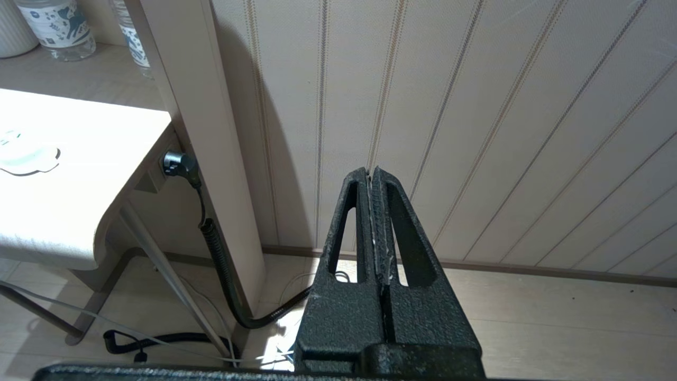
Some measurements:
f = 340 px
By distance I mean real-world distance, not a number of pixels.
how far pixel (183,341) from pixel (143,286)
9.6 inches.
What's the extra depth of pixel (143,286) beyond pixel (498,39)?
21.3 inches.
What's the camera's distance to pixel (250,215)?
34.7 inches.
